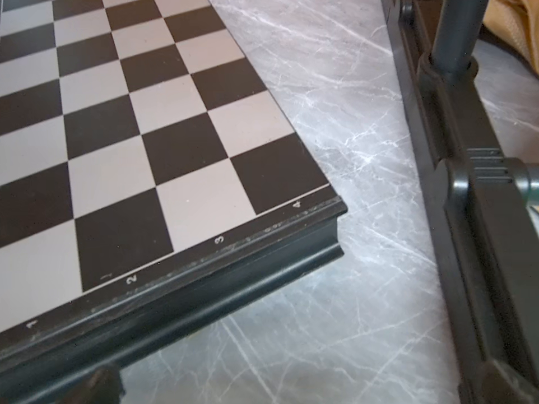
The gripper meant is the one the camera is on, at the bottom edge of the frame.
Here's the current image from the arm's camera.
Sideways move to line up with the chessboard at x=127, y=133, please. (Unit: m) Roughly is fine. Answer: 0.09 meters left.
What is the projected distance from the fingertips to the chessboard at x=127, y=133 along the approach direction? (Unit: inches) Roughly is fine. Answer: 5 inches.
